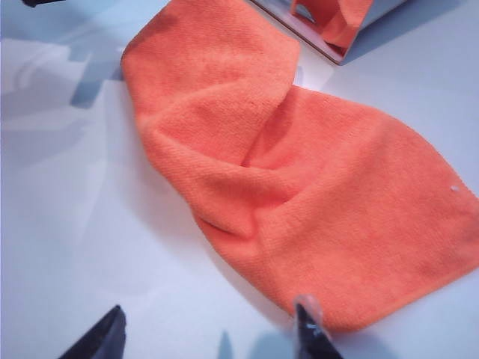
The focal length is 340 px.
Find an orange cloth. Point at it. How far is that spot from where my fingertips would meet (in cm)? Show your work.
Where the fingertips would meet: at (212, 310), depth ≈ 9.6 cm
Orange cloth: at (318, 194), depth ≈ 20.7 cm
Forward = object depth − fingertip depth = 20.7 − 9.6 = 11.1 cm
Right of the fingertips ≈ 5.4 cm
Down from the fingertips ≈ -2.7 cm
Distance = √(forward² + right² + down²) = √(11.1² + 5.4² + (-2.7)²) = 12.6 cm
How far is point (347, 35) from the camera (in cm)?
27.5
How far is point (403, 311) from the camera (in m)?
0.208
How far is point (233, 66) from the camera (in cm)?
22.3
